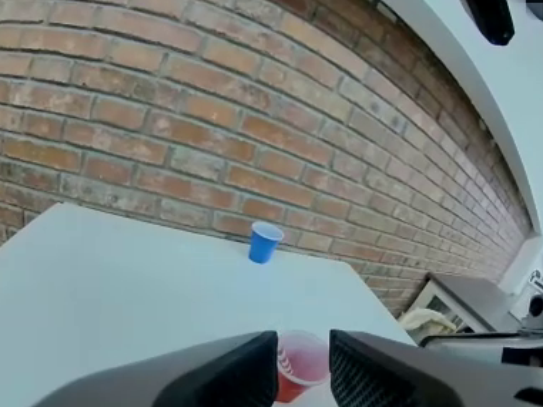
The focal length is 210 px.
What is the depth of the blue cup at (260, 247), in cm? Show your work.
True size ≈ 9.9 cm
Edge pixels: (256, 262), (269, 223)
Size in pixels = √((269 − 256)² + (262 − 223)²) = 41 px
Depth = focal length × true size ÷ size in pixels = 210 × 9.9 ÷ 41 = 50.7 cm
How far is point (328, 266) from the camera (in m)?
0.643
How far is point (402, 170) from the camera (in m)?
0.669
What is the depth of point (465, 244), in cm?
110.1
